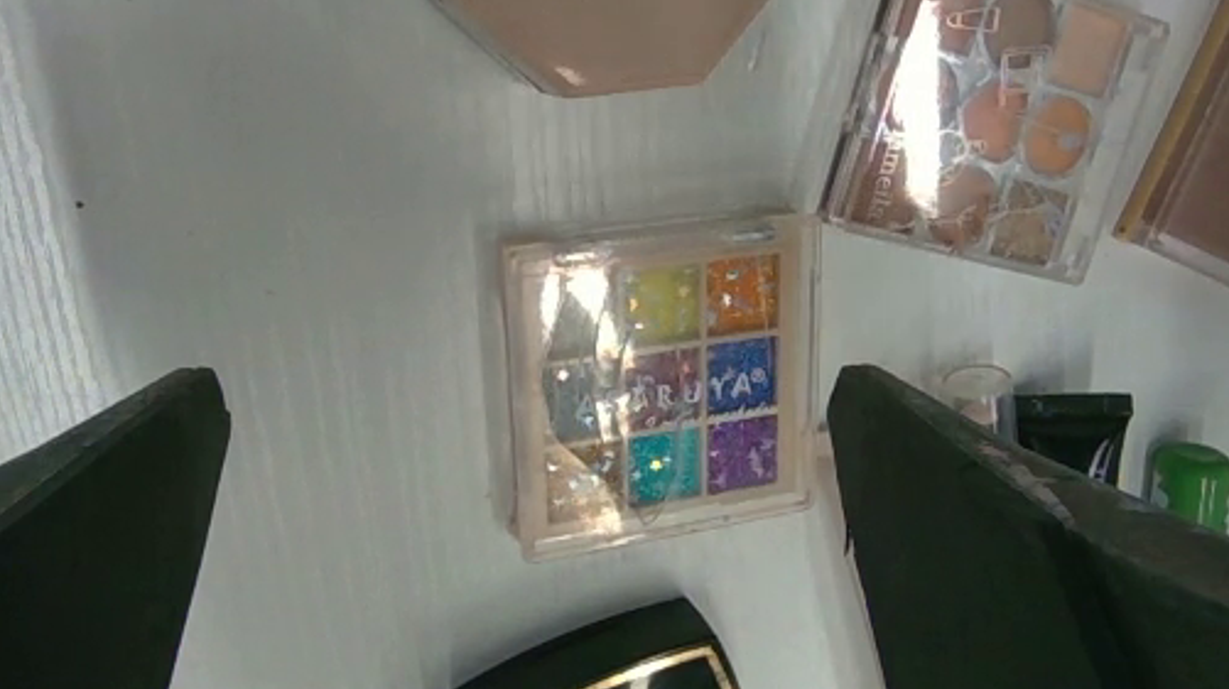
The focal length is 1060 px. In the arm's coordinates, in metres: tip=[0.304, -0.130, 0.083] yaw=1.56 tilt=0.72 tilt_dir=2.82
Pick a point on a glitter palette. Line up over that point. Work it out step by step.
Glitter palette: at (663, 310)
Going straight down, the gripper lands at: (433, 273)
Error right in the image ≈ 0.049 m
Error up in the image ≈ -0.010 m
Image right, in the arm's axes = (cos(yaw), sin(yaw)) = (cos(1.56), sin(1.56)) = (0.011, 1.000)
Image up, in the arm's axes = (-sin(yaw), cos(yaw)) = (-1.000, 0.011)
Move = error right × image right + error up × image up = 0.049 × (0.011, 1.000) + (-0.010) × (-1.000, 0.011) = (0.011, 0.049) m
Target = tip + move = (0.304, -0.130) + (0.011, 0.049) = (0.315, -0.081) m
Length of the move = √(0.011² + 0.049²) = 0.050 m
Lined up already (within 0.02 m)? 0.050 ≥ 0.02, so no
